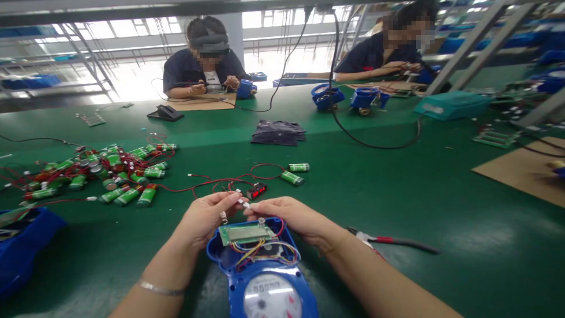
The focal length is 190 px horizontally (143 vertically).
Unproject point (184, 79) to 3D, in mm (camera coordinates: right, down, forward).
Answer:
(-536, -593, 886)

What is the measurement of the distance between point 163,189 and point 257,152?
0.285 metres

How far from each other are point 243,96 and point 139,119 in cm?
52.2

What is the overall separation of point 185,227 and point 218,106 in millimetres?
759

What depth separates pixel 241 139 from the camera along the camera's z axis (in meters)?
0.611

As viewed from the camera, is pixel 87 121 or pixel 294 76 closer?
pixel 87 121

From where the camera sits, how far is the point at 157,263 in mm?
222

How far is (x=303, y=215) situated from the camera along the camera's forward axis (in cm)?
28.4

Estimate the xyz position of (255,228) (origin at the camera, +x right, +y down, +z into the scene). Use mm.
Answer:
(-37, 121, 256)

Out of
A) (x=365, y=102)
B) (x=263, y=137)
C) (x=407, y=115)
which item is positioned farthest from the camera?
(x=407, y=115)

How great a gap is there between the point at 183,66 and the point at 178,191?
3.114 feet

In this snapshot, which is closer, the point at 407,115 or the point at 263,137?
the point at 263,137

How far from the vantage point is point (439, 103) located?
2.592ft

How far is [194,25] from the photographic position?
65.4 cm

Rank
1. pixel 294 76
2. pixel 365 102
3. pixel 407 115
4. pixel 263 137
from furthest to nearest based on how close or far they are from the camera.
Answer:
pixel 294 76 > pixel 407 115 > pixel 365 102 > pixel 263 137

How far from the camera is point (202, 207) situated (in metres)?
0.284

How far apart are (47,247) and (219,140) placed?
49.5 cm

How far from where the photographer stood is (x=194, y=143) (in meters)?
0.573

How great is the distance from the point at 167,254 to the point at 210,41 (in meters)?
0.968

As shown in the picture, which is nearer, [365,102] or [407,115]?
[365,102]

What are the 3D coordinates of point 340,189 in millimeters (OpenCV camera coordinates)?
(118, 86, 456)

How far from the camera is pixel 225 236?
232 mm

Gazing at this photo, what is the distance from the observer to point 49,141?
1.630 feet
